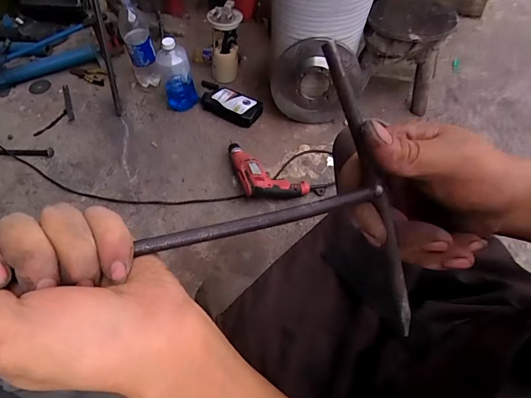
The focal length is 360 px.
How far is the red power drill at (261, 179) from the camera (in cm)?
110.3
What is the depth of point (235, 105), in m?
1.276
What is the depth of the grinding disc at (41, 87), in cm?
149.7
